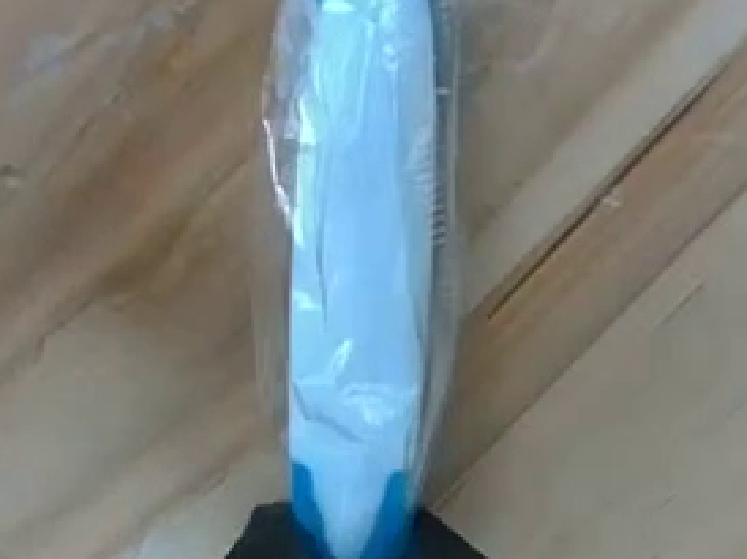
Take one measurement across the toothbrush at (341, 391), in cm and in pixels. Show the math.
Real size ≈ 1.3 cm
Edges: (291, 391), (425, 393)
Apparent size = √((425 − 291)² + (393 − 391)²) = 134 px
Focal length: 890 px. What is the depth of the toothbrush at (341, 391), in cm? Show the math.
Depth = focal length × real size ÷ apparent size = 890 × 1.3 ÷ 134 = 8.6 cm
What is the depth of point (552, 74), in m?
0.08
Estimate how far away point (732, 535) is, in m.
0.11
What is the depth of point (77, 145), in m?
0.09
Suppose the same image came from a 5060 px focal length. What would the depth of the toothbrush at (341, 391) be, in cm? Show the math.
Depth = focal length × real size ÷ apparent size = 5060 × 1.3 ÷ 134 = 49.1 cm
